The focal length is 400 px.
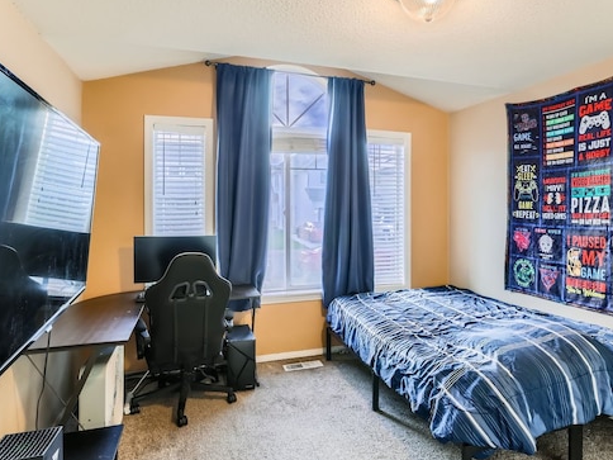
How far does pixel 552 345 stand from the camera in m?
2.17

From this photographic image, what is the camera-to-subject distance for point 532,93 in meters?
3.26

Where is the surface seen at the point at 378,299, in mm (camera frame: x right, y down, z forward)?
(656, 630, 3617)

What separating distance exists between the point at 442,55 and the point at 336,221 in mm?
1772

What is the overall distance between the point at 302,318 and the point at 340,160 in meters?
1.58

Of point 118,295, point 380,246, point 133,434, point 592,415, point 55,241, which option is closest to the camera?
point 55,241

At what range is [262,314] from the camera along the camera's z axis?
386 centimetres

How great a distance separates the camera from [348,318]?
3353mm

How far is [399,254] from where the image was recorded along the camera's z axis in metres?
4.25

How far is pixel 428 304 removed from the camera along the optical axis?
3.40 meters

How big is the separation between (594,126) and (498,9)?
4.35ft

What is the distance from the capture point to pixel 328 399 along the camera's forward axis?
10.1 feet

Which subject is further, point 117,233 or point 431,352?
point 117,233

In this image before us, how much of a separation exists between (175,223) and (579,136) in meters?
3.33

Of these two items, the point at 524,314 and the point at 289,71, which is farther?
the point at 289,71

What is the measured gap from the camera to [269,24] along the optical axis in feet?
7.38

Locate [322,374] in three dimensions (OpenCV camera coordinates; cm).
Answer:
(15, 126, 354)

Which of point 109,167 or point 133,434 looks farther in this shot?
point 109,167

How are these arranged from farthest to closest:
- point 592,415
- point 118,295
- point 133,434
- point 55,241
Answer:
point 118,295 → point 133,434 → point 592,415 → point 55,241

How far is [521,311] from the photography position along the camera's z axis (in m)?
3.11

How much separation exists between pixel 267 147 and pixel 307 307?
1.58 meters

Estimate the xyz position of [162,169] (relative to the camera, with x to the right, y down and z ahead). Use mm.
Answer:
(-1245, -533, 3588)

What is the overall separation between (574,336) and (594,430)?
814 millimetres
